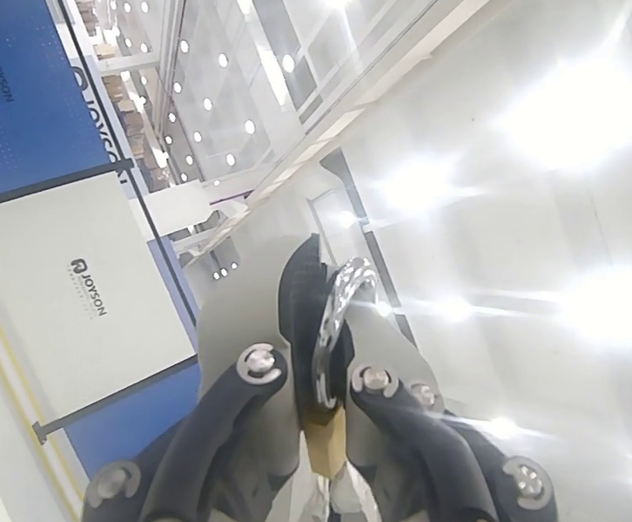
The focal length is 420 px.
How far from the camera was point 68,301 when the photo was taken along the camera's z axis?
263.6 cm

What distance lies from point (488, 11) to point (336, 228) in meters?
3.410

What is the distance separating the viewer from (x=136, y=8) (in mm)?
6301

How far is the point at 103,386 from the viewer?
2661 millimetres

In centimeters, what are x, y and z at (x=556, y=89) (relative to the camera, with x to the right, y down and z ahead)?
(222.4, -158.8, 377.3)

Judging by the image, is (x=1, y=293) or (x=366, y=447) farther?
(x=1, y=293)

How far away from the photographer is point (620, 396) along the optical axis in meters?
4.104

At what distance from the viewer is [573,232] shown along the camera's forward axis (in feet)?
13.189

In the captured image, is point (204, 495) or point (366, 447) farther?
point (366, 447)

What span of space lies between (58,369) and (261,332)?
3037 mm

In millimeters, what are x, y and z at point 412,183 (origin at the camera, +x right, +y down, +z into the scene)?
(1202, -965, 5205)

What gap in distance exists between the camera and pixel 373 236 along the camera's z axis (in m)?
5.986

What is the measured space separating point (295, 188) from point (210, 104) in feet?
6.426

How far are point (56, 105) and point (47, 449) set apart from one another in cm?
218.4

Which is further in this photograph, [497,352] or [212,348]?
[497,352]

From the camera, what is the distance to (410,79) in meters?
4.821

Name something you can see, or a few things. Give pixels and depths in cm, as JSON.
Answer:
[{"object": "silver shackle", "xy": [337, 309], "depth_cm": 11.3}]

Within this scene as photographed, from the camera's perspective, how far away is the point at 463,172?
15.310 feet
